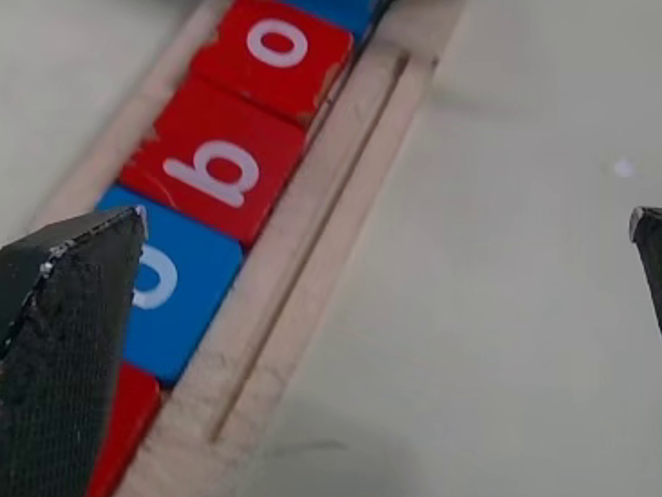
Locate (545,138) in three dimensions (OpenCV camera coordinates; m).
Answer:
(0.053, -0.027, 0.176)

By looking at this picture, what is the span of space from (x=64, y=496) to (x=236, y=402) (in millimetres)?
61

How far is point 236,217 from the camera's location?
14.8 cm

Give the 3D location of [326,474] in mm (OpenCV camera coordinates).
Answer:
(-1, 41, 135)

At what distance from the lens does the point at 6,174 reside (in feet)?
0.472

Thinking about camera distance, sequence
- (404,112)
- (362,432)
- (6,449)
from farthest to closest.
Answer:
(404,112), (362,432), (6,449)

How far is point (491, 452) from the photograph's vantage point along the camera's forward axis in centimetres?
14.2

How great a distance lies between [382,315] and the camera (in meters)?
0.150

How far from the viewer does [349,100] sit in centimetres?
16.8

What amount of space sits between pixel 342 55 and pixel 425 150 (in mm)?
31

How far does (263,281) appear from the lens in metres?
0.146

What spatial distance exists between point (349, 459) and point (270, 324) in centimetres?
3.0

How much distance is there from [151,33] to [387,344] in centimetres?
9.0

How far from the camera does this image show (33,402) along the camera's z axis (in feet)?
0.226

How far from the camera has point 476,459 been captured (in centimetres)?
14.1

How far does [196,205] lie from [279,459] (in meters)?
0.053

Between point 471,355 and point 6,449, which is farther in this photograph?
point 471,355

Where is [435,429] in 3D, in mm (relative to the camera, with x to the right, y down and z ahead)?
(20, 35, 143)

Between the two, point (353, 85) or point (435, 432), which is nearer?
point (435, 432)

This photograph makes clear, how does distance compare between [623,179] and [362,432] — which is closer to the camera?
[362,432]

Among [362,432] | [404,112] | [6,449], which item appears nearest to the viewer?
[6,449]

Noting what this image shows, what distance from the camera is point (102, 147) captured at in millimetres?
150

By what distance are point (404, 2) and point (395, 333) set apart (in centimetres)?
9.0
